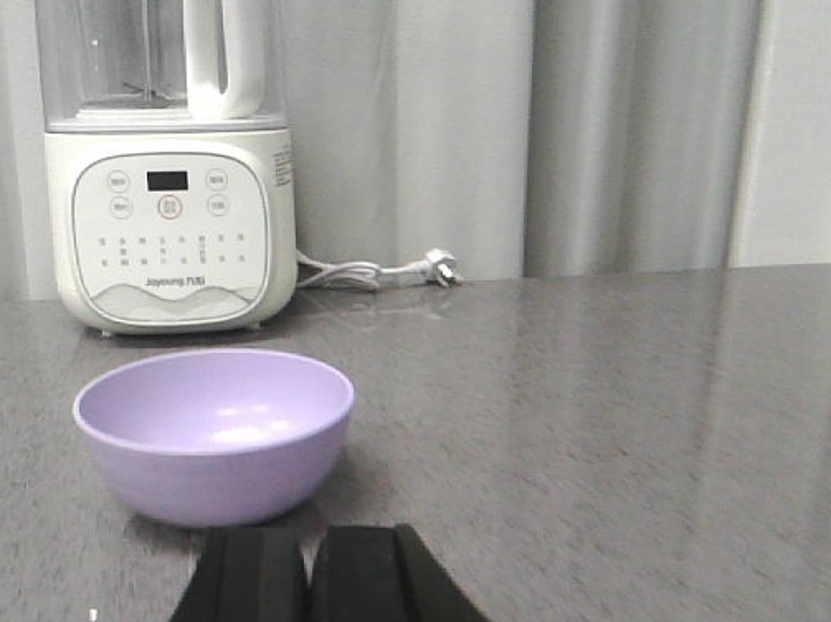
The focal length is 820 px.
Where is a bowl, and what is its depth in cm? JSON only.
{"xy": [170, 411], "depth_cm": 43.7}
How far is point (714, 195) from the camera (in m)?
0.871
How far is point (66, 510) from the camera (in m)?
0.407
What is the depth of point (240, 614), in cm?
9.1
